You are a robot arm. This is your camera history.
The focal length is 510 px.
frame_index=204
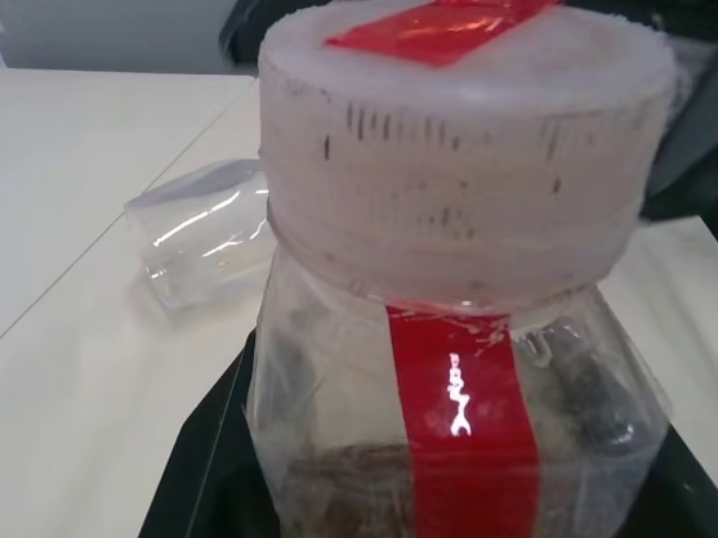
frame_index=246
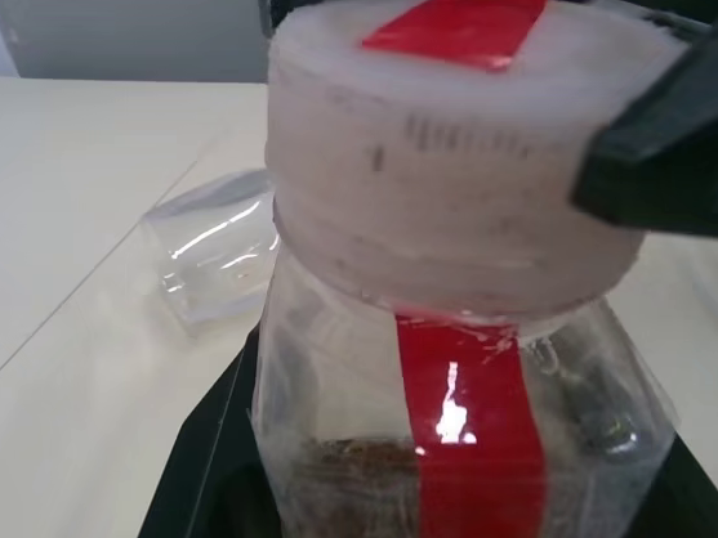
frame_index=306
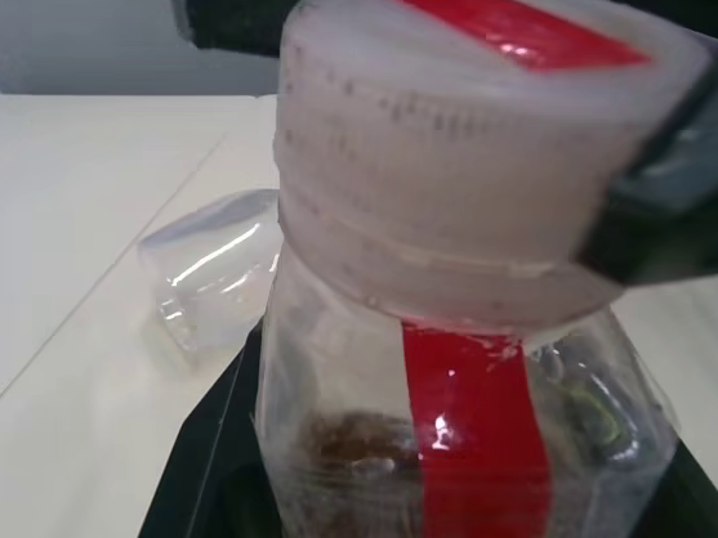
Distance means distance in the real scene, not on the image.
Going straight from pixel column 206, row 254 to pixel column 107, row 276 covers 4 inches.
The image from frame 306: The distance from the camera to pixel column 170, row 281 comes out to 9 inches.
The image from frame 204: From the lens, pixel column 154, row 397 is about 9 inches away.
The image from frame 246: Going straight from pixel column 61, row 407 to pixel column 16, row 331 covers 3 inches.
